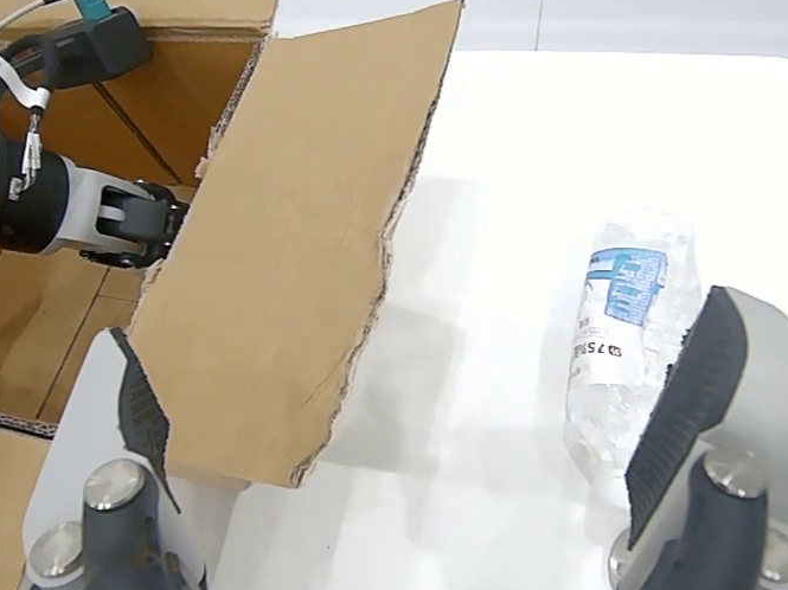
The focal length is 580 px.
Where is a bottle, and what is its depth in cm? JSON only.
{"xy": [639, 302], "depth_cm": 34.1}
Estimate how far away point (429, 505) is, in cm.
35.3
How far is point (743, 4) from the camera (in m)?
1.351
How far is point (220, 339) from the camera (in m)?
0.237
